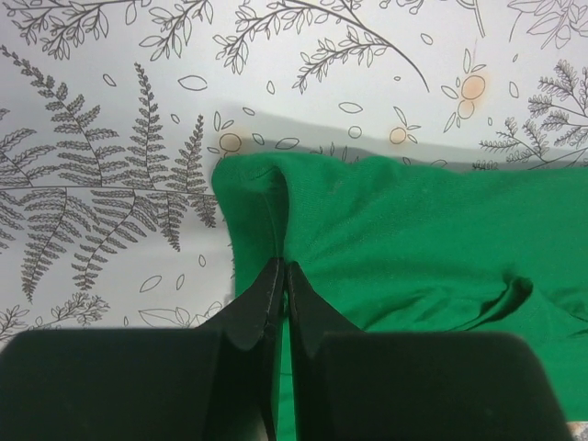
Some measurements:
camera-to-surface at x=470, y=254 distance: 200 millimetres
camera-to-surface at x=130, y=292 distance: 168 millimetres
camera-to-surface at x=42, y=30 distance: 118 millimetres
camera-to-surface at x=345, y=214 distance: 167 millimetres
camera-to-surface at x=440, y=308 distance: 204 millimetres
camera-to-surface at x=233, y=290 distance: 183 millimetres
the surface at x=108, y=227 distance to camera: 152 millimetres
